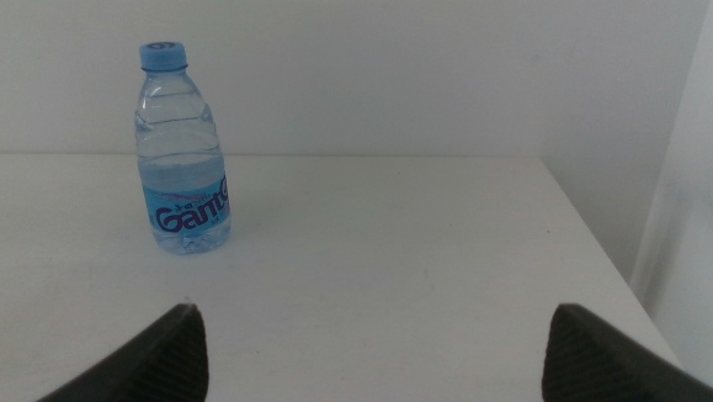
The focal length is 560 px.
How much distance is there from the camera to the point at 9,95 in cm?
60.8

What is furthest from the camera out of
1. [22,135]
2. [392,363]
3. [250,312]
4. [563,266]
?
[22,135]

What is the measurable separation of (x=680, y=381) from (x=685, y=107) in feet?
2.022

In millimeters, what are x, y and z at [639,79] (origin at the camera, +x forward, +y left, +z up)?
(606, -302, 129)

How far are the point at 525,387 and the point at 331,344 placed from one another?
0.401 feet

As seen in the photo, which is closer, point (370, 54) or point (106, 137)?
point (370, 54)

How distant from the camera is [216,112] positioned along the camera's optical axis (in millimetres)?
621

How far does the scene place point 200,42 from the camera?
1.912 ft

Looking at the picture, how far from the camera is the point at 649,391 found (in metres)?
0.084

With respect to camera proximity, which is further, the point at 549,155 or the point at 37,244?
the point at 549,155

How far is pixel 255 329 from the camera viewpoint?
37.8 centimetres

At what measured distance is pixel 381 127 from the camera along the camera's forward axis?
2.069 feet

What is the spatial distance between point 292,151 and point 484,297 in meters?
0.311

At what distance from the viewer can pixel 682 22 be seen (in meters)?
0.577

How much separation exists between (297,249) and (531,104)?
0.320 m

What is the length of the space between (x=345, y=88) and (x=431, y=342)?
1.068 feet

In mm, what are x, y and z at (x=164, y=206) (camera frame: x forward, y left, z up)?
(432, 151, -4)

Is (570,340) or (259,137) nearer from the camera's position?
(570,340)

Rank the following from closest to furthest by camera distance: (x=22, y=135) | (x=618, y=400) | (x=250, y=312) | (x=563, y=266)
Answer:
1. (x=618, y=400)
2. (x=250, y=312)
3. (x=563, y=266)
4. (x=22, y=135)

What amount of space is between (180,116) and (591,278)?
33.9 cm

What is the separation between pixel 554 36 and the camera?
58.2cm

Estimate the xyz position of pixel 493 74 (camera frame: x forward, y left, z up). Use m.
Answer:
(0.601, -0.146, 0.135)

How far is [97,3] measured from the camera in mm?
562
